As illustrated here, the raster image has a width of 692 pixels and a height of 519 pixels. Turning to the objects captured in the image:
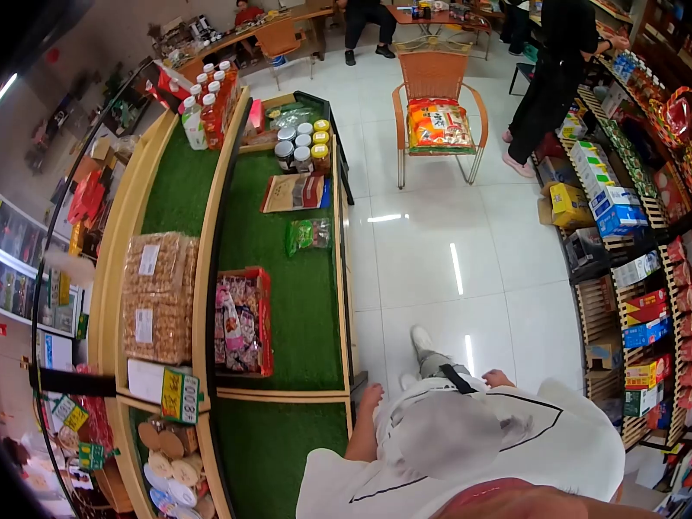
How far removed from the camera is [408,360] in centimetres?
140.9

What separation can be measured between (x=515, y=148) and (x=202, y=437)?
7.497 ft

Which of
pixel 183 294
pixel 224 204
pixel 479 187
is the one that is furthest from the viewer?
pixel 479 187

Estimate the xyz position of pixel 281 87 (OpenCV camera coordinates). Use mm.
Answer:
(-802, -2019, 2587)

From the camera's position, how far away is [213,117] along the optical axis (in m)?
0.69

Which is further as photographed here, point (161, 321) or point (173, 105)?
point (173, 105)

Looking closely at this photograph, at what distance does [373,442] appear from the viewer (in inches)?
19.96

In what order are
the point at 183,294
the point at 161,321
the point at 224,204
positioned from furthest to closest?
the point at 224,204 > the point at 183,294 > the point at 161,321

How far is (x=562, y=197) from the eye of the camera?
4.243ft

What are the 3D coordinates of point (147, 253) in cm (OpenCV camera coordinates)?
(-52.3, -1.5, 55.2)

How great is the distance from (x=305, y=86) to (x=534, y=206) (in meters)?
2.57

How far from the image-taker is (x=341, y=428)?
83.1 centimetres

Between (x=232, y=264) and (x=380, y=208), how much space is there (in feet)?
3.53

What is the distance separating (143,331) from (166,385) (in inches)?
5.91

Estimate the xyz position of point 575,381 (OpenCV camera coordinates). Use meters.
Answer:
(1.475, 0.806, 1.092)

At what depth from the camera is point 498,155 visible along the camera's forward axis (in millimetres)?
1689

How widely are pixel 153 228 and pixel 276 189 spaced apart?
1.913 feet

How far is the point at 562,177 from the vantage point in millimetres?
1340

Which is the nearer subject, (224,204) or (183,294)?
(183,294)

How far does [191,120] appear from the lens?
0.69 m

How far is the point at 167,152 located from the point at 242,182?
46.8 centimetres

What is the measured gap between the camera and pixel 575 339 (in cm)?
119.5
